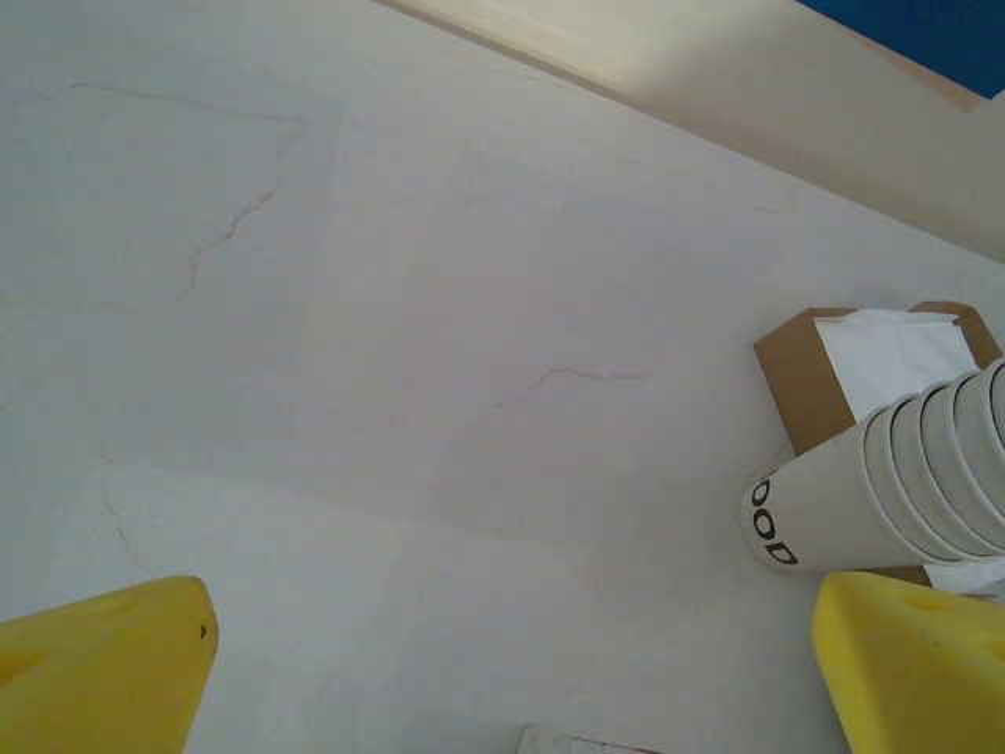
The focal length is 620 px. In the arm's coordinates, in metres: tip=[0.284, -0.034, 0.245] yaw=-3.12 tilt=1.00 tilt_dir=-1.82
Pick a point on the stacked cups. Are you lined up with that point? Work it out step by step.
Stacked cups: pixel (897, 472)
Where the gripper would land if lowered straight down: (322, 677)
Offset right in the image ≈ 0.246 m
Offset up in the image ≈ 0.088 m
Image right, in the arm's axes = (cos(yaw), sin(yaw)) = (cos(-3.12), sin(-3.12)) = (-1.000, -0.022)
Image up, in the arm's axes = (-sin(yaw), cos(yaw)) = (0.022, -1.000)
Move = offset right × image right + offset up × image up = 0.246 × (-1.000, -0.022) + 0.088 × (0.022, -1.000) = (-0.244, -0.093) m
New position = tip + move = (0.284, -0.034) + (-0.244, -0.093) = (0.040, -0.127) m
Distance to move = √((-0.244)² + (-0.093)²) = 0.261 m
Lined up (within 0.02 m)? 0.261 ≥ 0.02, so no
